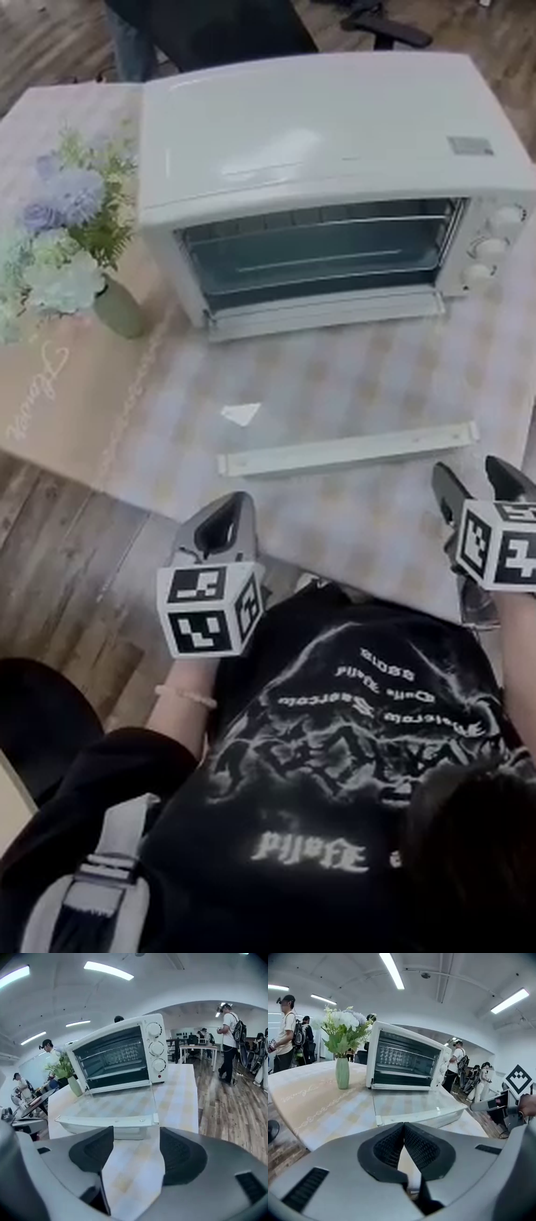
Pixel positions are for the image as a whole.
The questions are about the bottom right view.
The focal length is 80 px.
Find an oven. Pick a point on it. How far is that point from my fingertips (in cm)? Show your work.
Where the fingertips would meet: pixel (408, 1121), depth: about 11.0 cm
Oven: pixel (405, 1057), depth: about 34.8 cm
Ahead = object depth - fingertip depth = 34.8 - 11.0 = 23.8 cm
Right of the fingertips: about 0.4 cm
Down from the fingertips: about -17.5 cm
Straight-line distance = sqrt(ahead^2 + right^2 + down^2) = sqrt(23.8^2 + 0.4^2 + (-17.5)^2) = 29.5 cm
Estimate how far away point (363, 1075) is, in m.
0.539
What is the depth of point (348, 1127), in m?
0.160
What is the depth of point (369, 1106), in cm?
25.2
